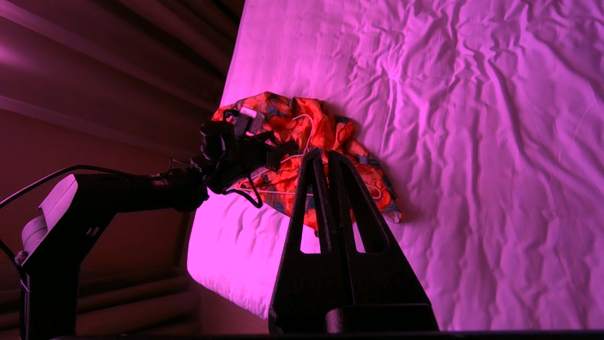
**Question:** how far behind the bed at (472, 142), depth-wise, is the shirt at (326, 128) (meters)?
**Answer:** 0.134

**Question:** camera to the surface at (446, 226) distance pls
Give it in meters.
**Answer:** 0.640

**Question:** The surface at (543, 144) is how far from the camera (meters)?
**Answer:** 0.580

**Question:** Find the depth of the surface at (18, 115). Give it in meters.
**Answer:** 1.230

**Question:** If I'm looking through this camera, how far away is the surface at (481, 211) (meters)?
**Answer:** 0.614

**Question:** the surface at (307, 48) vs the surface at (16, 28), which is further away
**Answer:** surface at (16, 28)

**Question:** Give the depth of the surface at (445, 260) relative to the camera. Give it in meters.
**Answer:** 0.629

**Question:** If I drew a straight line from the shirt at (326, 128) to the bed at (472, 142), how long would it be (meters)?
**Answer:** 0.332

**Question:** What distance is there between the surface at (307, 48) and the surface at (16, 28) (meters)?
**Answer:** 1.226

